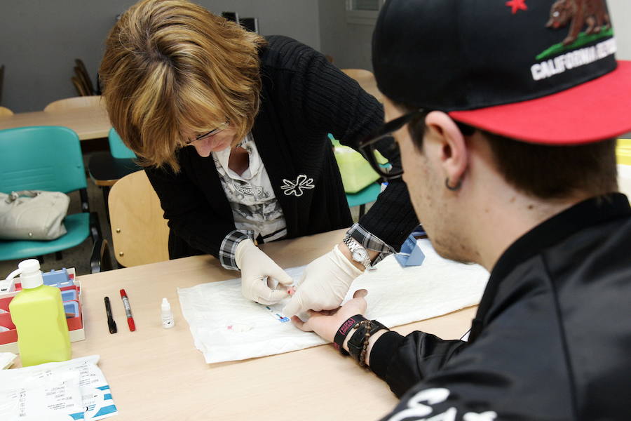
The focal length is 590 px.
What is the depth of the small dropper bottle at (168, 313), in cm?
122.8
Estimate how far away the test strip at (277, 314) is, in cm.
126.7
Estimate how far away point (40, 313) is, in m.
1.075
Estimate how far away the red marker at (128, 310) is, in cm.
128.1
